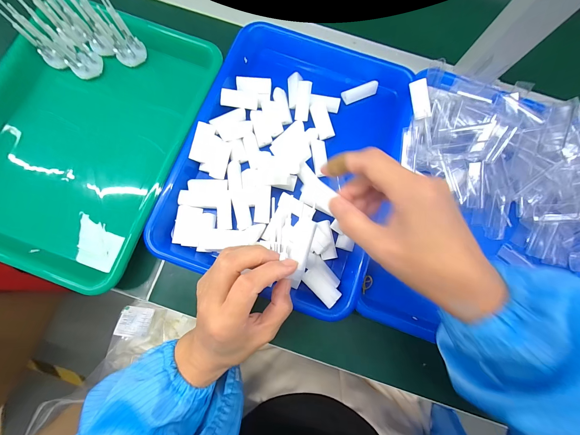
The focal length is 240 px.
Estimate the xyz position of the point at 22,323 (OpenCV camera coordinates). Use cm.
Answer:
(-101.7, 40.4, 93.1)

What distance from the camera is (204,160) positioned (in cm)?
30.1

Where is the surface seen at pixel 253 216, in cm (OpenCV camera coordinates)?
(-4.4, -0.2, 29.3)

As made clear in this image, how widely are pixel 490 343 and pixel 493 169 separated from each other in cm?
21.9

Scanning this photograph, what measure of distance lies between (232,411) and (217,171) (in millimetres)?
251

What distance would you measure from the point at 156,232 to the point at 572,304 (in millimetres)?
345

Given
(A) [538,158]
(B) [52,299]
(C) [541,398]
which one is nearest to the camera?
(C) [541,398]

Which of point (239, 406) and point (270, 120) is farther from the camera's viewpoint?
point (270, 120)

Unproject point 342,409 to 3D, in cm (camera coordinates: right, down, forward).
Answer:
(6.6, 24.1, 30.6)

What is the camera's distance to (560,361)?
0.460 ft

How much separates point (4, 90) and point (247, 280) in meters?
0.40

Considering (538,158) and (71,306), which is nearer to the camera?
(538,158)

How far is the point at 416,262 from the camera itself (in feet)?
0.55

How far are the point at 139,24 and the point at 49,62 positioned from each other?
136 mm

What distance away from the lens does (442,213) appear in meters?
0.16

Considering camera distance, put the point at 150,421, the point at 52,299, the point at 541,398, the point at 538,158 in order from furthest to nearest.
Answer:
the point at 52,299 > the point at 538,158 > the point at 150,421 > the point at 541,398

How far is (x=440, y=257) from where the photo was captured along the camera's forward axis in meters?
0.16

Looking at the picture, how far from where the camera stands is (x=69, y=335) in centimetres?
109.9

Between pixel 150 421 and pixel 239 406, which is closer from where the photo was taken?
pixel 150 421

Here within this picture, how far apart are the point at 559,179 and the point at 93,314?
5.295 ft

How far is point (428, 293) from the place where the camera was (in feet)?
0.55

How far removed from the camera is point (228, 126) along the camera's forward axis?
0.31 metres

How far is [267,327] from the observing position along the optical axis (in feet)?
0.72
